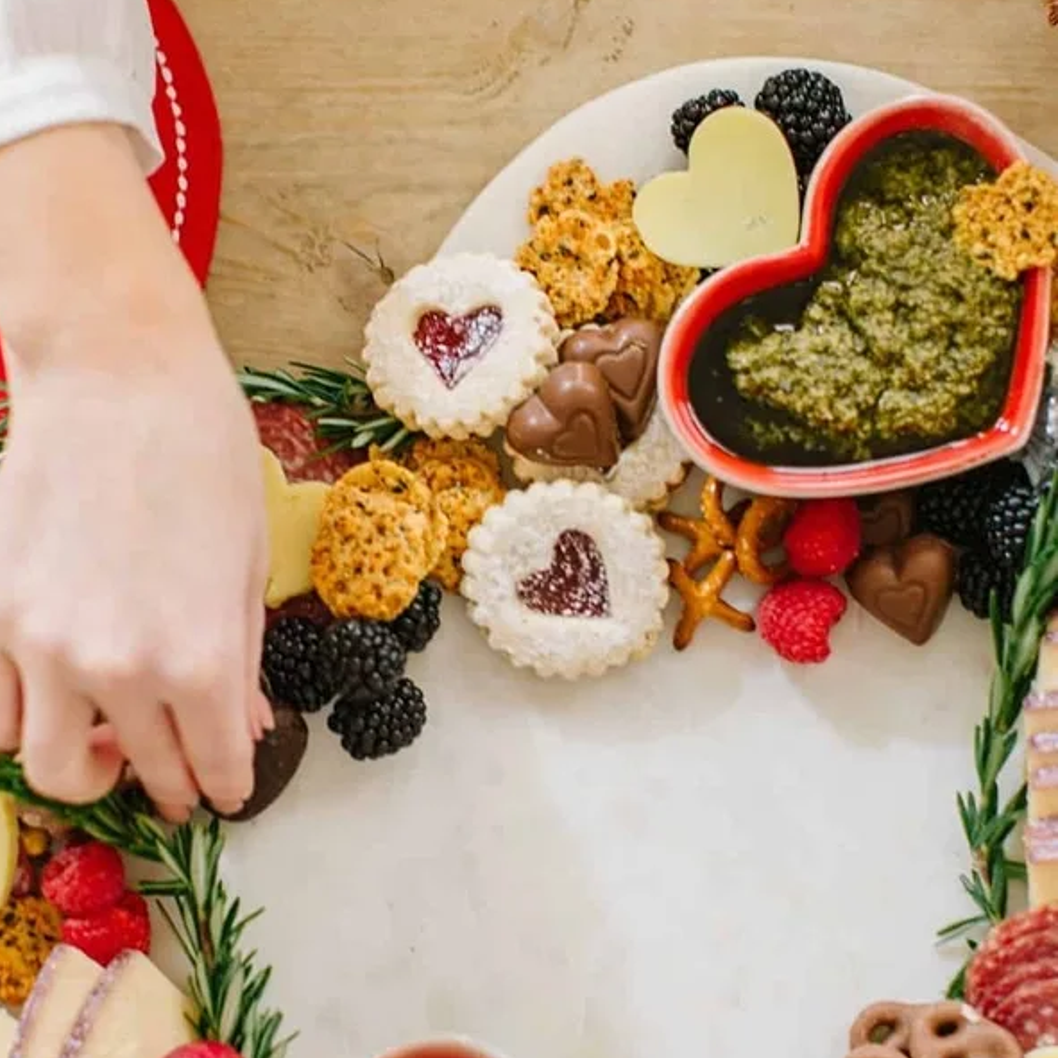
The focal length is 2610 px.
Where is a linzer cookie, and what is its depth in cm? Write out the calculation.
Pixel: (568, 580)
Opposite edges: (468, 541), (663, 618)
Apparent size = sqrt((663 - 468)^2 + (618 - 541)^2) = 210 px
Actual size ≈ 6.2 cm
Depth = focal length * actual size / apparent size = 2610 * 6.2 / 210 = 77.1 cm
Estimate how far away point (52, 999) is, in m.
0.727
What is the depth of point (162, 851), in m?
0.756
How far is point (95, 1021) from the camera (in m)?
0.727
